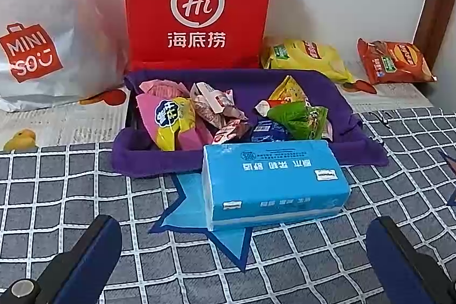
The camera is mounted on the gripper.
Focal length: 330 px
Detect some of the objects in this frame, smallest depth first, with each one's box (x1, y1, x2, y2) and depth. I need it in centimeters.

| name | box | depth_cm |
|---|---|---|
| blue tissue box | [202, 140, 350, 230] | 34.0 |
| purple fabric tray | [112, 69, 388, 177] | 38.2 |
| green snack package | [266, 101, 327, 140] | 43.9 |
| blue snack package | [250, 118, 291, 143] | 47.2 |
| yellow chip bag | [262, 39, 355, 82] | 62.2 |
| red snack bag | [357, 39, 436, 84] | 67.5 |

